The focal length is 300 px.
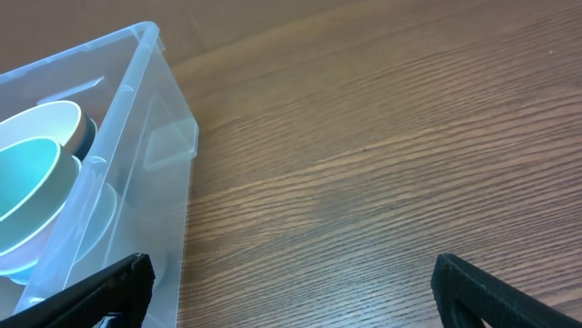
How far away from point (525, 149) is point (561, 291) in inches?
4.60

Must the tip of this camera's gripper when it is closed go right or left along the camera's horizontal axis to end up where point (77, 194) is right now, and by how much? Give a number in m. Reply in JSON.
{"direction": "left", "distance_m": 0.108}

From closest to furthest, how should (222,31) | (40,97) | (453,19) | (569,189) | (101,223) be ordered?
1. (101,223)
2. (569,189)
3. (40,97)
4. (453,19)
5. (222,31)

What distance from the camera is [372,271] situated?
21.4 cm

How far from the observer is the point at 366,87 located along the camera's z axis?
36.0cm

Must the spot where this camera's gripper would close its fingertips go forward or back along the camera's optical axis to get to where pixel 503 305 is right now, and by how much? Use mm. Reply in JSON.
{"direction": "back", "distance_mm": 32}

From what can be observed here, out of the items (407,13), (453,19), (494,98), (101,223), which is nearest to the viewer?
(101,223)

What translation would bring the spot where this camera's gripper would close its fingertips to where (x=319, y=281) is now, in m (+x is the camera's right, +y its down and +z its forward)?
(0.023, 0.053, 0.124)

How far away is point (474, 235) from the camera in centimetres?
21.0

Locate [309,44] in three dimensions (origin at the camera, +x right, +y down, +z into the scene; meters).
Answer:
(0.034, -0.191, 0.476)

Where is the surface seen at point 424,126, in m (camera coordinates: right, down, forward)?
(0.135, -0.036, 0.292)

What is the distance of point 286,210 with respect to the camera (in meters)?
0.271

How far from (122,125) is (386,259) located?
0.208 m

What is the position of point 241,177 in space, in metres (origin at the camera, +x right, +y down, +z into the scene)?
(-0.050, 0.015, 0.316)

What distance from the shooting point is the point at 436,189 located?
0.244 meters

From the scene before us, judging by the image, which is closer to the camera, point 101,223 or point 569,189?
point 101,223

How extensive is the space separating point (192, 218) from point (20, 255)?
14.9cm

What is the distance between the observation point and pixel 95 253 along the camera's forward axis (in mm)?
153

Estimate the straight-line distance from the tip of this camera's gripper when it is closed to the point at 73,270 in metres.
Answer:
0.107

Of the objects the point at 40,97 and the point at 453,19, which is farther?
the point at 453,19

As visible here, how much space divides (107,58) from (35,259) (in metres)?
0.272

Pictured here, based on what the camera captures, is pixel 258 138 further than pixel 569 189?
Yes

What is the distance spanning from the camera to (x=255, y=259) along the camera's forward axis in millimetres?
246

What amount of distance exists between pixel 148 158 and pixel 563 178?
0.322 m

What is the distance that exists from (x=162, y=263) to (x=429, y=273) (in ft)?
0.647

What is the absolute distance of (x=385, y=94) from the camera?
34.1 cm

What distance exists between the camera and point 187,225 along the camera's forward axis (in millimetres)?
290
